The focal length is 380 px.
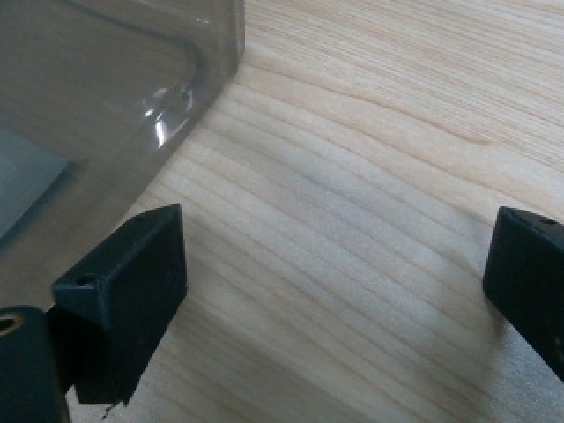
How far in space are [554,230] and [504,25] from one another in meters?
0.112

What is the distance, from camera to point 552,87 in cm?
13.1

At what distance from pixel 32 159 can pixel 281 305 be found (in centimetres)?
9.2

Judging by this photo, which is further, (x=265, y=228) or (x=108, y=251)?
(x=265, y=228)

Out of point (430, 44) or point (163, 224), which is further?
point (430, 44)

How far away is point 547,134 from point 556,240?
0.071m

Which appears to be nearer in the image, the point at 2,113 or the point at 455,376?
the point at 455,376

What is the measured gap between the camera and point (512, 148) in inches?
4.68

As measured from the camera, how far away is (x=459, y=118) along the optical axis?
0.411ft

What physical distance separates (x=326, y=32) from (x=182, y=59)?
0.183 ft

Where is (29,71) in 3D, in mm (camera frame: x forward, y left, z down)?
(143, 92, -51)

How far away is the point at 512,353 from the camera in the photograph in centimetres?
9.1

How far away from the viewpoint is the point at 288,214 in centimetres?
11.1

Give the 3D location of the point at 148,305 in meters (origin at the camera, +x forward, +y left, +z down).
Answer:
(0.074, 0.025, 0.018)

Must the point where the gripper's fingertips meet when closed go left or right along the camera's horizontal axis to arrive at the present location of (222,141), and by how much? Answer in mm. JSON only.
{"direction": "left", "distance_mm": 32}

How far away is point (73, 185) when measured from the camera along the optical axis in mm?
118

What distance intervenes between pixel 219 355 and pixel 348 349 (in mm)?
32

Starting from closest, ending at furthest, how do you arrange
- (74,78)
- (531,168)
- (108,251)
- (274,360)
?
(108,251) → (274,360) → (531,168) → (74,78)

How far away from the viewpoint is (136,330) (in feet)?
0.228

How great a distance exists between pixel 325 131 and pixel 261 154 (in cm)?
2.2

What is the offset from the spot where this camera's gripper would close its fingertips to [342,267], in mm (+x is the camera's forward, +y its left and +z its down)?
(-9, -3, 9)

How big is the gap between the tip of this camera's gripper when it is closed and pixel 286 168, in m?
0.024

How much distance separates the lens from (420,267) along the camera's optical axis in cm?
10.2

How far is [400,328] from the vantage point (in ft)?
0.312

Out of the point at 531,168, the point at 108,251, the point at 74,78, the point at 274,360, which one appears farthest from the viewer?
the point at 74,78

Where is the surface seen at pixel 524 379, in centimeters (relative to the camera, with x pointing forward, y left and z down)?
(8.8, -5.8, 4.0)

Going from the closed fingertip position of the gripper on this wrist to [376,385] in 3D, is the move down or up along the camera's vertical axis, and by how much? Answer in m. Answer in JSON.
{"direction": "down", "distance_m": 0.035}
